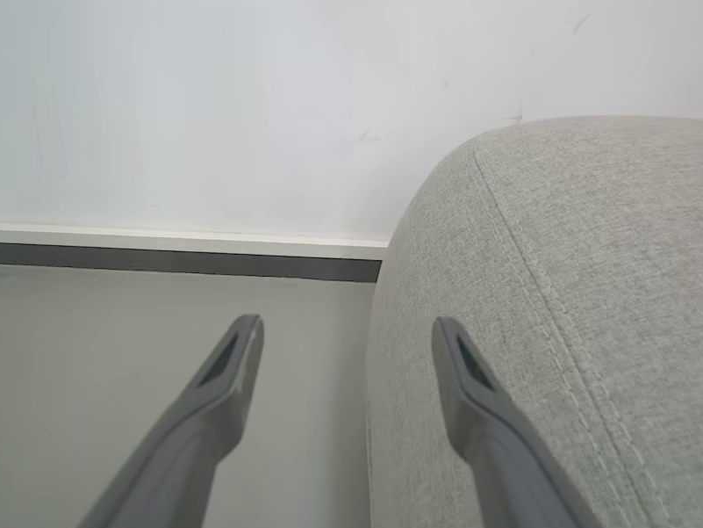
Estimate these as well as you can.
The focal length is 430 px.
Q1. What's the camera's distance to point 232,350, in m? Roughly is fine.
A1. Point 232,350 sits about 0.09 m away.

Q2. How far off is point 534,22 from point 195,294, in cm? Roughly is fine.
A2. Estimated: 51 cm.

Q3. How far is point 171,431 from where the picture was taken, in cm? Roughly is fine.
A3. Roughly 7 cm.

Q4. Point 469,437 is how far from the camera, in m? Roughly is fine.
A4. Maybe 0.08 m.

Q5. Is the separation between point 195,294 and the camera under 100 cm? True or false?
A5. True.

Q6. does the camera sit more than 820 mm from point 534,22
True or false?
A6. False.

